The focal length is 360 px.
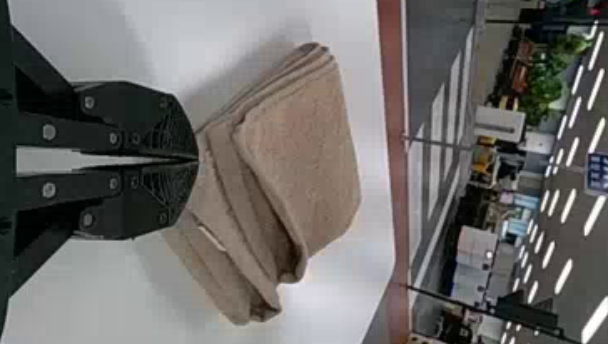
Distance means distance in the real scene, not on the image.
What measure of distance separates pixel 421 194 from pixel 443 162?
1229mm

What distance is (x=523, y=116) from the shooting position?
695.5 centimetres

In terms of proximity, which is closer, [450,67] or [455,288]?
[450,67]

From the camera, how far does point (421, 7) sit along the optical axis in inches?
129.02

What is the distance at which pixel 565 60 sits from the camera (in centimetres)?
1002.1

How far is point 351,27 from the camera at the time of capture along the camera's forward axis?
17.07 inches

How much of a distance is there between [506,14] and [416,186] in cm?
389.0

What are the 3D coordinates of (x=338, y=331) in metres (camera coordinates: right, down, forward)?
(0.061, 0.278, 0.636)

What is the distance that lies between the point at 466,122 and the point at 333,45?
296.87 inches

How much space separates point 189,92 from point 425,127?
4453 millimetres

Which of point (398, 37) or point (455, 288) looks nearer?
point (398, 37)

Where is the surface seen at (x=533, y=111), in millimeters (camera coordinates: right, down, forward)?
(6151, -1632, 9313)

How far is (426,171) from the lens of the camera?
4.96 metres

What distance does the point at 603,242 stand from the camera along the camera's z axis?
18.612 ft

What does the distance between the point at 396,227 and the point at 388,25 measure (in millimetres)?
2343

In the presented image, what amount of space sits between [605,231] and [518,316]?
2719mm

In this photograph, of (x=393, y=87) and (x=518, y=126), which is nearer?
(x=393, y=87)

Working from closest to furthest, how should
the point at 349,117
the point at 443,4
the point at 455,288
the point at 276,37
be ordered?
the point at 276,37 → the point at 349,117 → the point at 443,4 → the point at 455,288

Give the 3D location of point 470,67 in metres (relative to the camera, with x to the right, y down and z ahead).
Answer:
(2.999, -1.884, 6.314)

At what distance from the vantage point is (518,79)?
10.08 meters

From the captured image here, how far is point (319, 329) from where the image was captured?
0.57 meters

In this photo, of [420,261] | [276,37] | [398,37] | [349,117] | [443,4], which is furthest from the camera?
[420,261]

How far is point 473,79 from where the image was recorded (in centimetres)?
677.3
